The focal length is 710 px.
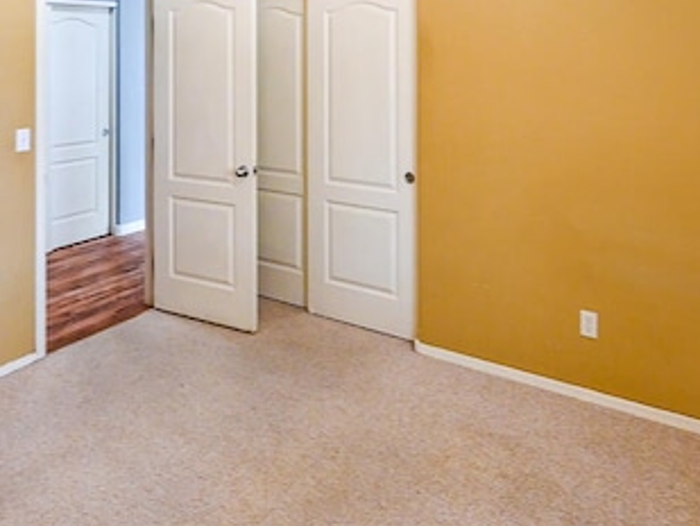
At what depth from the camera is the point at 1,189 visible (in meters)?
3.38

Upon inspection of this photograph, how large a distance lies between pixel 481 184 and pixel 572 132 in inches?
20.1

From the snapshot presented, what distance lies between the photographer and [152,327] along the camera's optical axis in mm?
4250

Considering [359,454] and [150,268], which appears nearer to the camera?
[359,454]

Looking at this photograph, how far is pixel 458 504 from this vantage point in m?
2.65

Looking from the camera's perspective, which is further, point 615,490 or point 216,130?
point 216,130

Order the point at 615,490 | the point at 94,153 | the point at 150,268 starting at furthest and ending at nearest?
the point at 94,153, the point at 150,268, the point at 615,490

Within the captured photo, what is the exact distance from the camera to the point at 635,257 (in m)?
3.35

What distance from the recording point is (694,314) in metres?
3.25

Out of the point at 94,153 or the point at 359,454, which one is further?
the point at 94,153

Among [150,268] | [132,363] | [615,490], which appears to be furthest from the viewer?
[150,268]

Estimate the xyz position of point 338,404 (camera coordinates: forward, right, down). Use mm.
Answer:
(3376, -65, 654)

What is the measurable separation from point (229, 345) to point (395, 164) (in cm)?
138

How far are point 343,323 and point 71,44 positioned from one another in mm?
3541

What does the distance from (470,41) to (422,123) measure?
48 centimetres

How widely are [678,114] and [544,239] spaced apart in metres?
0.80

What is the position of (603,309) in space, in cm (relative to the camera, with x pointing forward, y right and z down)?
(346, 116, 21)

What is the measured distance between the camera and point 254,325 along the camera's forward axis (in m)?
4.19

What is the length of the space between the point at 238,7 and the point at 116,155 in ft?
9.95

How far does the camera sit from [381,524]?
8.21 ft

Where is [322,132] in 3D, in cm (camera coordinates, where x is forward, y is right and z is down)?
(425, -17, -79)

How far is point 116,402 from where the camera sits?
3.27 m

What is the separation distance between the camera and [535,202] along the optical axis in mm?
3553
